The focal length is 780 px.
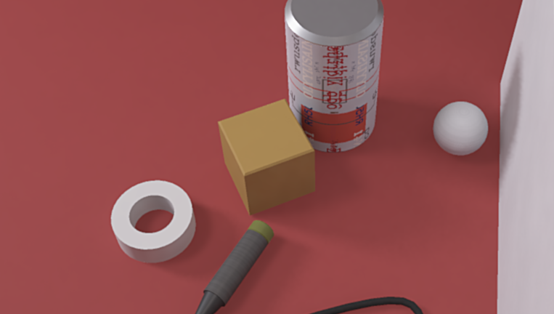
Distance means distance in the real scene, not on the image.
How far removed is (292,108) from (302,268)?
121 mm

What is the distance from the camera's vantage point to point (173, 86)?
2.117 feet

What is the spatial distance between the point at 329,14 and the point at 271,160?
105 mm

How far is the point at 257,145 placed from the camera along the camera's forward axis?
0.539 metres

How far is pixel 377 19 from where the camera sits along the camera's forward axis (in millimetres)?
510

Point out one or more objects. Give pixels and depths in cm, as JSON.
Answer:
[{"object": "block", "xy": [268, 156], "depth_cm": 53.3}, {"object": "ball", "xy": [460, 128], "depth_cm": 56.0}, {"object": "can", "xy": [334, 62], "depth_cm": 51.2}]

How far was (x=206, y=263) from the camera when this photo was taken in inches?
21.44

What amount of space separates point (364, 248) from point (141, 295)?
6.20 inches

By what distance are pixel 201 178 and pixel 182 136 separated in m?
0.045

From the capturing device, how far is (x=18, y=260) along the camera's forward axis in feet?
1.816

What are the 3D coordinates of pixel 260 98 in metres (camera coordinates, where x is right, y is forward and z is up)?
(-0.014, 0.633, 0.047)

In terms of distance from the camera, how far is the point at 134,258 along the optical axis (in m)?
0.548

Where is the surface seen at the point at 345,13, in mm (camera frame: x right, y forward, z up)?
(45, 512, 94)

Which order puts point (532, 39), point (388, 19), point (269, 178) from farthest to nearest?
1. point (388, 19)
2. point (269, 178)
3. point (532, 39)

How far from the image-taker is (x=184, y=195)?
1.827 ft

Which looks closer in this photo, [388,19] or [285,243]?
[285,243]

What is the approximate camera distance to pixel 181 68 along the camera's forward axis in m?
0.657

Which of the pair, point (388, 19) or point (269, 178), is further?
point (388, 19)
